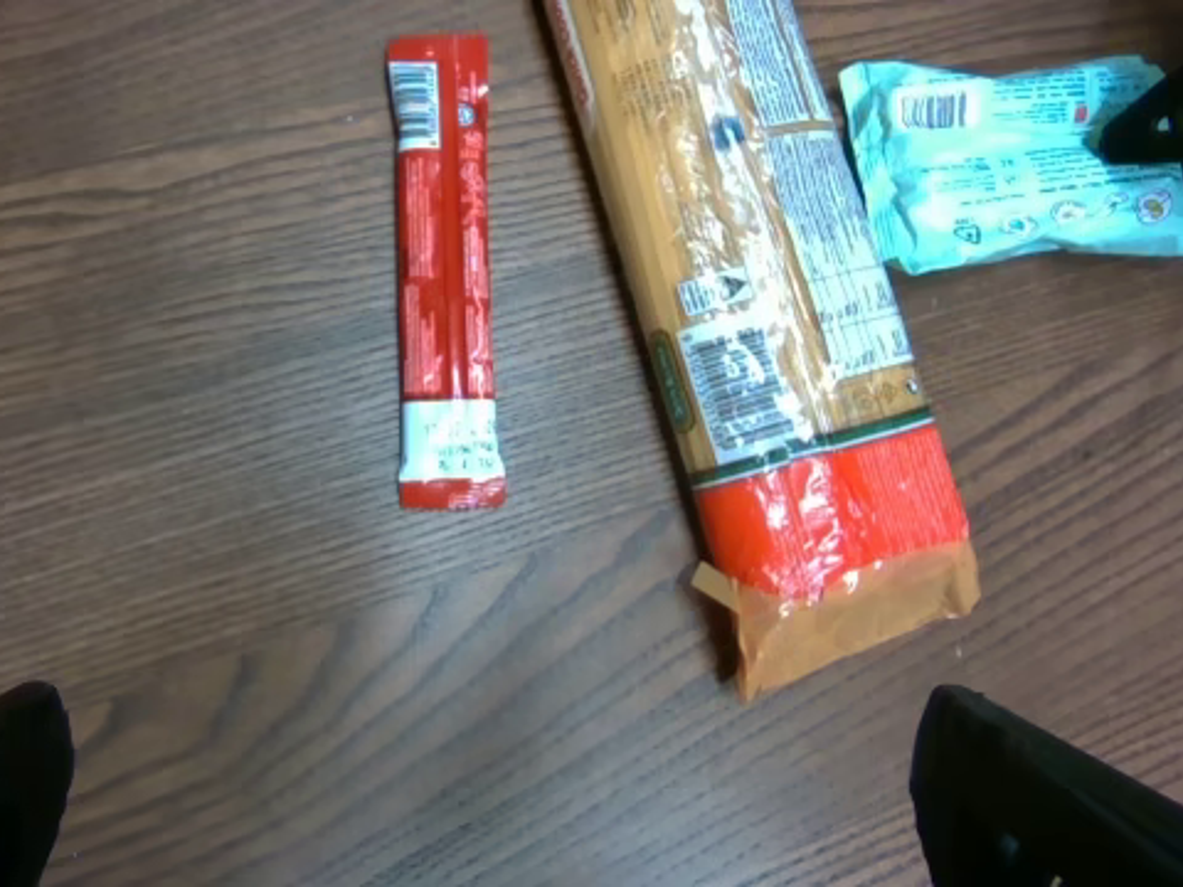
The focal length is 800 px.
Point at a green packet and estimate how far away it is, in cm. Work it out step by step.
Location: (1021, 158)
Edge pixels: (1020, 76), (1032, 253)
Size in the image = sqrt((1032 - 1020)**2 + (253 - 76)**2) = 177 px
Actual size ~ 6.2 cm
Depth = focal length * actual size / size in the image = 800 * 6.2 / 177 = 28.0 cm
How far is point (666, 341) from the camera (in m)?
0.256
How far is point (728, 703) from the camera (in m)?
0.262
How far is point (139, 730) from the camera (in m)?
0.234
